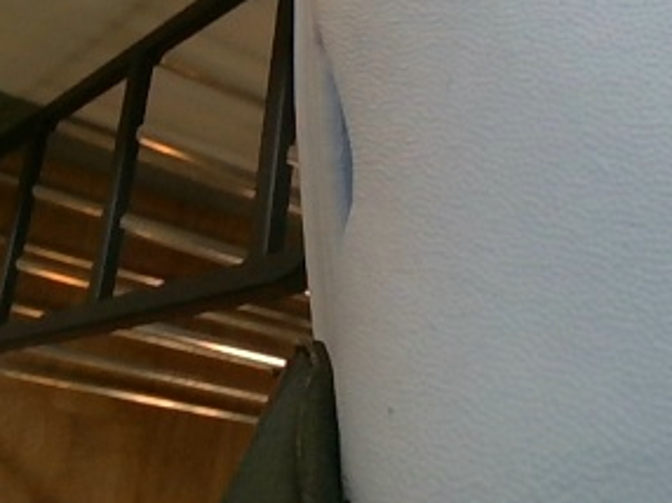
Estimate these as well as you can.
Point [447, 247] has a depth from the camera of 72 millimeters.
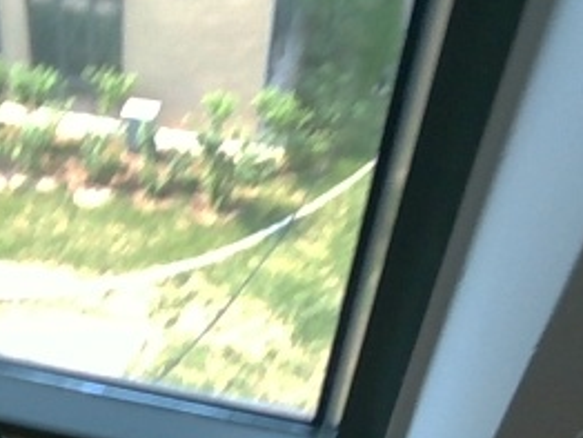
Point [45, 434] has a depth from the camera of 1058 millimeters.
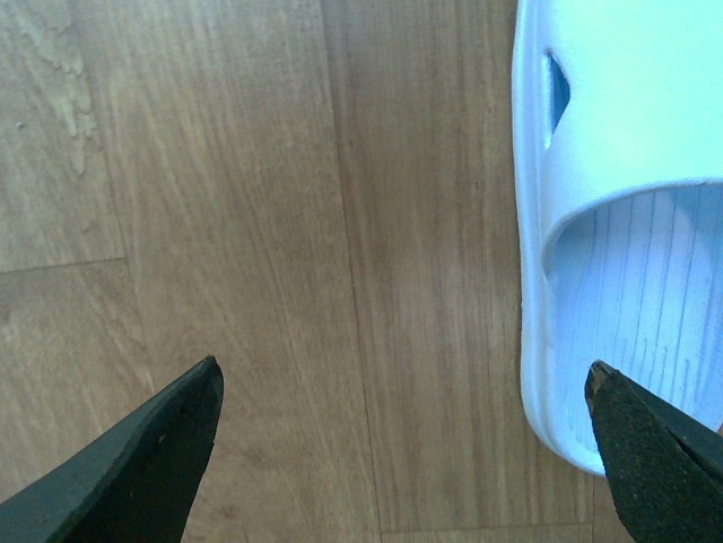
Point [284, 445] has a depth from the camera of 226 millimeters.
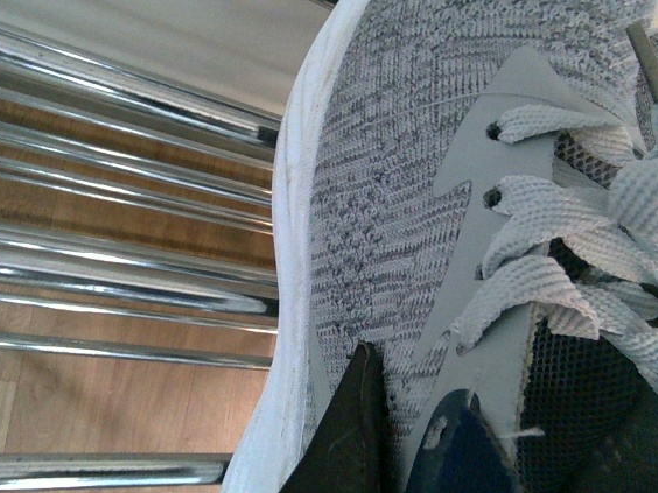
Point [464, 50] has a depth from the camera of 101 millimeters.
